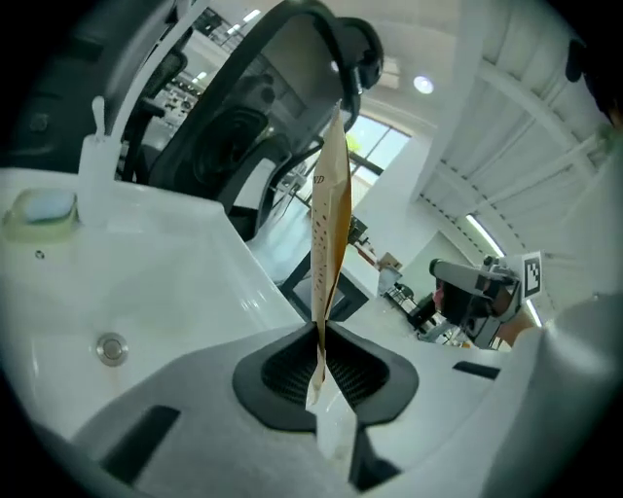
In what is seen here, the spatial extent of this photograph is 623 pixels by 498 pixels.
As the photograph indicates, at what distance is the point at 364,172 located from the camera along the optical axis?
14.147 ft

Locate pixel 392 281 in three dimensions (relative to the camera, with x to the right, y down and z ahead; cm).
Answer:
(213.5, 89.3, 371.7)

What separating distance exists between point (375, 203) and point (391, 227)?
859 mm

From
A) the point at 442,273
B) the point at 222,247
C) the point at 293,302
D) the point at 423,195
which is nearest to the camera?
the point at 442,273

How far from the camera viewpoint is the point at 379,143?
404.9 cm

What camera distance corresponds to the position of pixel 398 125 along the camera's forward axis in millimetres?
3621

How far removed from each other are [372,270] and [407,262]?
3.71 meters

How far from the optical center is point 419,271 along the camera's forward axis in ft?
12.75

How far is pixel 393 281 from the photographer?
3707 mm

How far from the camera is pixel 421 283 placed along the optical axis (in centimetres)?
386.2

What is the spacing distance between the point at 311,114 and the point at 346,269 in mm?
627

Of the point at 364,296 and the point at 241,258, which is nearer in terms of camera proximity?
the point at 241,258

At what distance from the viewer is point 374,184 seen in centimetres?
410.6

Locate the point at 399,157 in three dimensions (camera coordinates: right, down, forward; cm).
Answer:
(259.4, -282.3, 371.8)

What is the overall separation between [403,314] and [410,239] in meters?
2.24

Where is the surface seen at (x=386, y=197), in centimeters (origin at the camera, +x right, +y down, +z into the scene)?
(215.7, -153.4, 402.5)

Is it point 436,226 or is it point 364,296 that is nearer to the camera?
point 364,296

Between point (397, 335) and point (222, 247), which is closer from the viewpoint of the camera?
point (222, 247)

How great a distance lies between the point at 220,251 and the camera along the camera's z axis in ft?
0.82

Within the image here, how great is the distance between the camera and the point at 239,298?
21.4 cm

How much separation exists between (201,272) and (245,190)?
0.27m

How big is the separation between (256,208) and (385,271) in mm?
4023

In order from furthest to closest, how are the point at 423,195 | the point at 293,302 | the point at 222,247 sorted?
the point at 423,195, the point at 293,302, the point at 222,247
